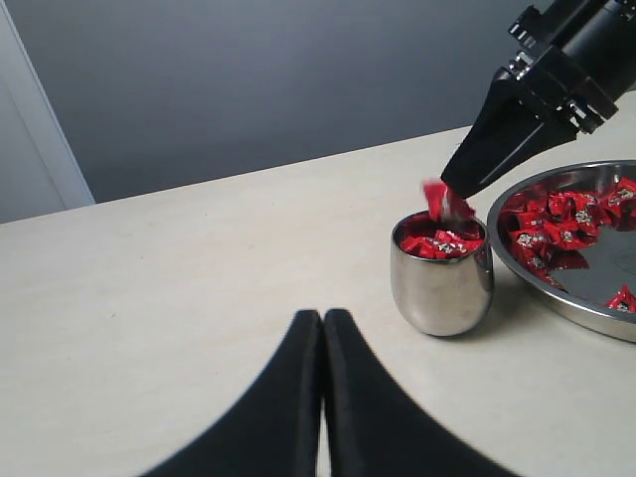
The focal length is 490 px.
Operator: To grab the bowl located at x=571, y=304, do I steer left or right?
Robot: right
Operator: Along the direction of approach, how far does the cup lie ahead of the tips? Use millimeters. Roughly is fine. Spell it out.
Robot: two hundred nine millimetres
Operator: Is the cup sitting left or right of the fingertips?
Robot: right
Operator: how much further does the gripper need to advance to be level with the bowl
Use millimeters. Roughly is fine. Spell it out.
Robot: two hundred one millimetres
